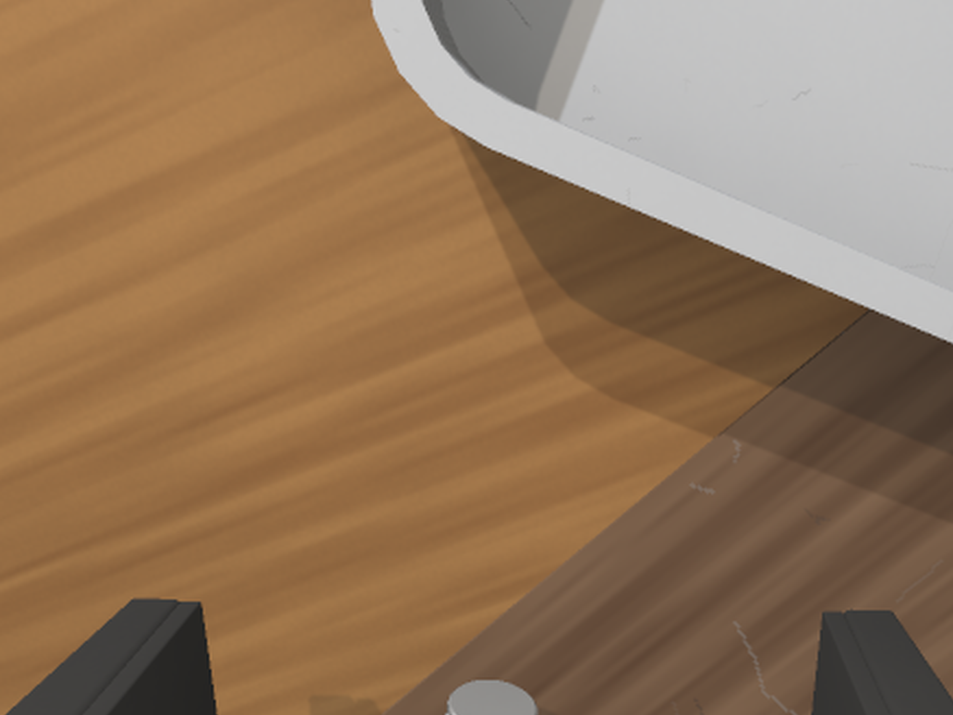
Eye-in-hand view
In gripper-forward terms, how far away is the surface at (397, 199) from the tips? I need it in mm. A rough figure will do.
About 20 mm.
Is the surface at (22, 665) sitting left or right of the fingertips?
Left.
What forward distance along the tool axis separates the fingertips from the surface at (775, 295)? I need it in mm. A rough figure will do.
About 20 mm.
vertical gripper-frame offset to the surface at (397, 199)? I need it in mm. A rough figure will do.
53 mm up.
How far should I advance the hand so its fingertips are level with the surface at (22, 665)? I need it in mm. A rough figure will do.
About 18 mm.
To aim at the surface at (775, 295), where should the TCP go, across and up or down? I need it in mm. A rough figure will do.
32 mm right, 41 mm up.
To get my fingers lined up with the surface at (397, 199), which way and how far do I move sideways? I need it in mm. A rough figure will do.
14 mm left.
